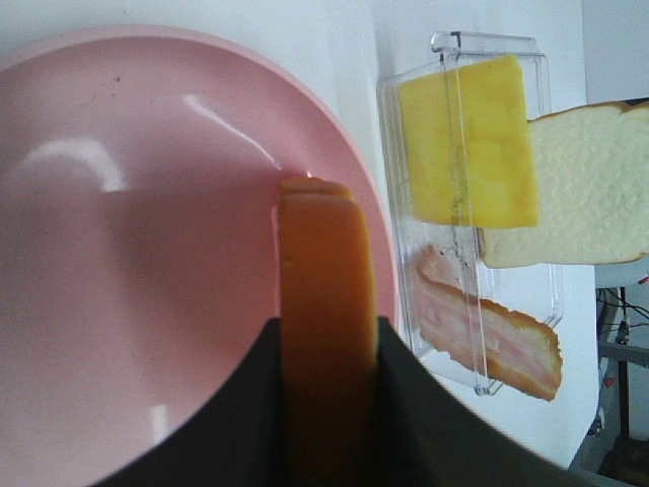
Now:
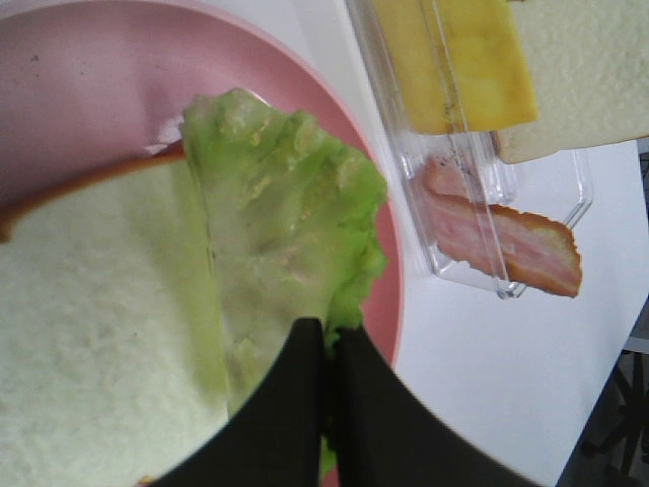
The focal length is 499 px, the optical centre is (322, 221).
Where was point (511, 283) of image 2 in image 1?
[489, 380]
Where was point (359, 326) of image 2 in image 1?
on the gripper
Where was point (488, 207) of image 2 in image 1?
[479, 301]
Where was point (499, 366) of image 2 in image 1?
hidden
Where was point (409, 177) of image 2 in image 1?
[404, 261]
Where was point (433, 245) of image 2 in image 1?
[416, 331]
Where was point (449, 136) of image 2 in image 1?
[453, 228]
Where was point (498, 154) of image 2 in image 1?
[482, 257]
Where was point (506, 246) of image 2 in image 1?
[490, 341]
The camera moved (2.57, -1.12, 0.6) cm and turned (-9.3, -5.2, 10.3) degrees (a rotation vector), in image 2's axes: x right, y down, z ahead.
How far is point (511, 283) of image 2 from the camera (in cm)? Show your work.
Match in image 1: (489, 380)
Lens distortion: small
Corrected for the turn = (489, 380) rotated by (9.3, 5.2, -10.3) degrees = (553, 263)
Parallax in x = 553 − 511 = 42 px
Pixels from centre = 553 − 322 = 231 px
Depth = (focal length × move right − pixels from centre × move ahead) ÷ parallax = (499 × 2.57 − 231 × 0.6) ÷ 42 = (1282.43 − 138.6) ÷ 42 = 1143.83 ÷ 42 = 27.2 cm
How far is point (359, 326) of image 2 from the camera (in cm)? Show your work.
Match in image 1: it moves with the camera, so can't triangulate
Depth ≈ 11.1 cm
